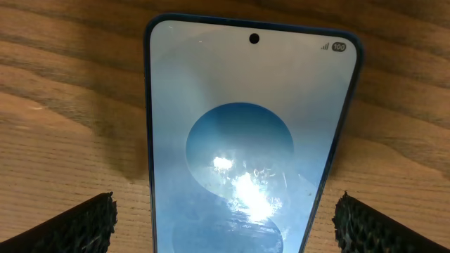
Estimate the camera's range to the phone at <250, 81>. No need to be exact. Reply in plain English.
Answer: That's 84 mm.
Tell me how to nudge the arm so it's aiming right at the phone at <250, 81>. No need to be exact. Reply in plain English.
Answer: Correction is 10 mm right and 50 mm up.
